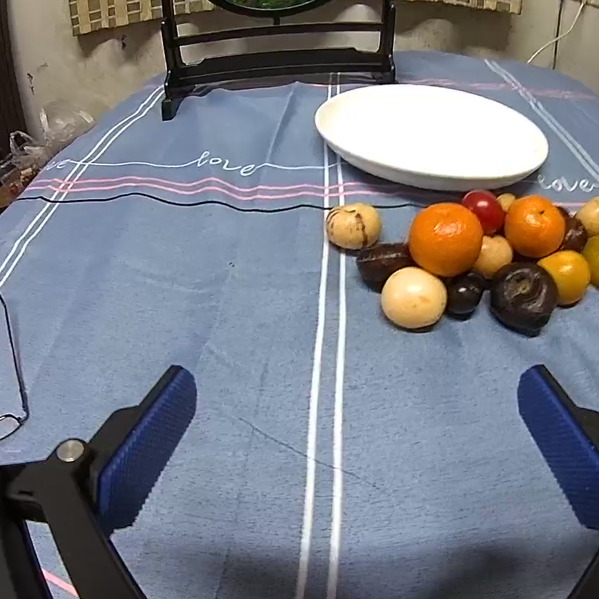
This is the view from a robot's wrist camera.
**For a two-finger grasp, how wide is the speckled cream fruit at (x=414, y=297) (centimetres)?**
4.0

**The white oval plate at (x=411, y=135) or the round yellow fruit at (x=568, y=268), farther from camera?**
white oval plate

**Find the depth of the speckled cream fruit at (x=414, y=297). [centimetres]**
23.2

